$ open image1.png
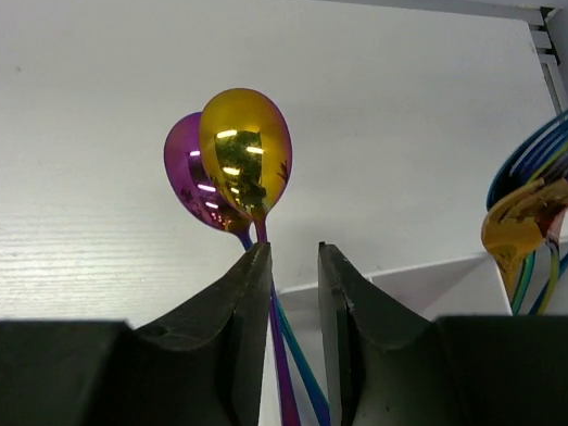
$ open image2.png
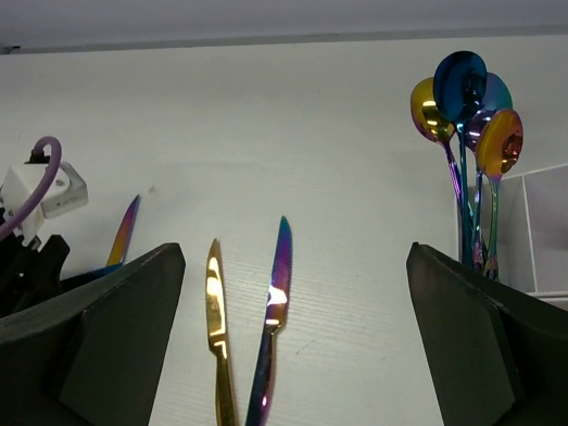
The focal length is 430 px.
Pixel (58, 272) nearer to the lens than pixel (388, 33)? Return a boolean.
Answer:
True
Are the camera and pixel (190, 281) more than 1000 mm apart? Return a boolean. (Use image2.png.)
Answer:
False
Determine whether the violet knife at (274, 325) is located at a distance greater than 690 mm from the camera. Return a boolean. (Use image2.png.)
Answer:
False
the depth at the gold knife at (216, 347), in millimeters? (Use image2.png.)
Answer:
The depth is 408 mm.
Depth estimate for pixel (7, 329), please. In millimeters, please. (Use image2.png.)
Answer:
75 mm.
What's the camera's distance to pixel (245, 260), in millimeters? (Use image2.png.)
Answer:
I'd say 447 mm.
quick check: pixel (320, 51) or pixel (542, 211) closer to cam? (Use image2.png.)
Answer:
Looks like pixel (542, 211).
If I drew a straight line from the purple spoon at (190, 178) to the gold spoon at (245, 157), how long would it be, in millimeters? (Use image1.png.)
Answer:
Somewhere around 27 mm.
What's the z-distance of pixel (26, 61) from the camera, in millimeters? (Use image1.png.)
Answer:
309 mm, roughly.
